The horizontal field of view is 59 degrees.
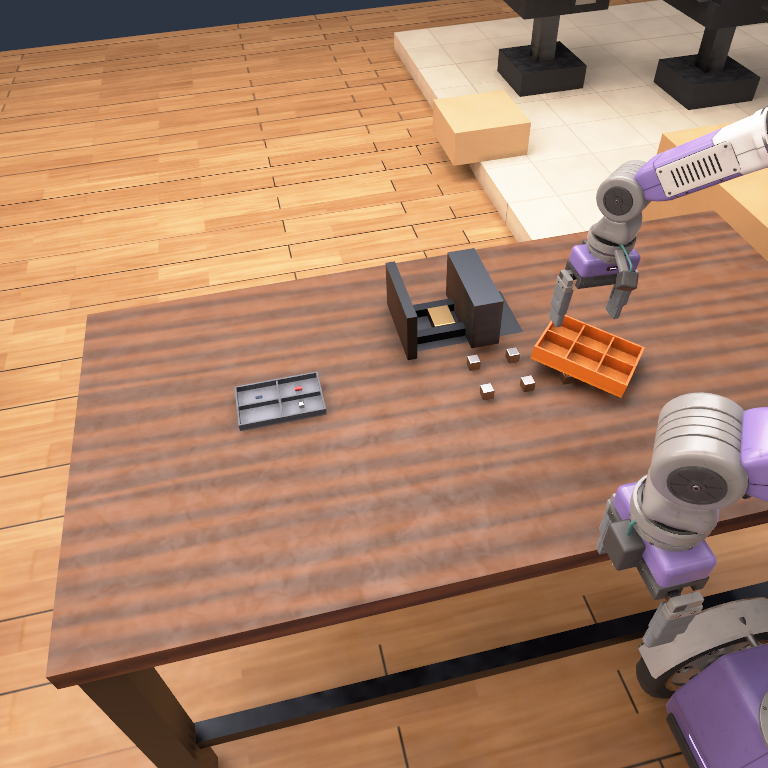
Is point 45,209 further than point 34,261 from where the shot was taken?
Yes

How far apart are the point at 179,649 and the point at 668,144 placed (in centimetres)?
223.4

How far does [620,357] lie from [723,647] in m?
0.643

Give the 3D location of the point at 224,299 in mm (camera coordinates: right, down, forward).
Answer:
(-353, -187, 1511)

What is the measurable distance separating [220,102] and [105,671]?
3.661 meters

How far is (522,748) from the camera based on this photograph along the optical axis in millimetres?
1548

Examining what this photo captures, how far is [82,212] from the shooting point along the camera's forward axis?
318.9 cm

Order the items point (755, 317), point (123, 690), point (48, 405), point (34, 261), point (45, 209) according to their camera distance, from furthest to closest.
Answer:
point (45, 209)
point (34, 261)
point (48, 405)
point (755, 317)
point (123, 690)

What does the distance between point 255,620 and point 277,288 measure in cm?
77.6

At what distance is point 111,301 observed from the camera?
8.928ft

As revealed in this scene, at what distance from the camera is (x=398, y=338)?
1.402 metres

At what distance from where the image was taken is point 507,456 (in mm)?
1184

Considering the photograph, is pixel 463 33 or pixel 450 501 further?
pixel 463 33

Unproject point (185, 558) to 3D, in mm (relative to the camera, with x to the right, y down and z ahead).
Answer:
(-310, 273, 1069)

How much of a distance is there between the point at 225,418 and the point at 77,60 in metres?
4.253

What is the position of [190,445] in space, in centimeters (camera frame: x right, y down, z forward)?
(-34.7, 11.0, 122.6)

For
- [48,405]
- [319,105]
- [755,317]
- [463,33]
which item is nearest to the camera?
[755,317]

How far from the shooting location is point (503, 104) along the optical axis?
323.0 cm

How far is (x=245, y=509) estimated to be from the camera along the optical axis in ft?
3.699

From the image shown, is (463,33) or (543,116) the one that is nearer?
(543,116)

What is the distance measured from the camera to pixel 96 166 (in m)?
3.489

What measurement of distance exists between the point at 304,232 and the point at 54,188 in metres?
1.343

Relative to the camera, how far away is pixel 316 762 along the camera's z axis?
154.3 centimetres
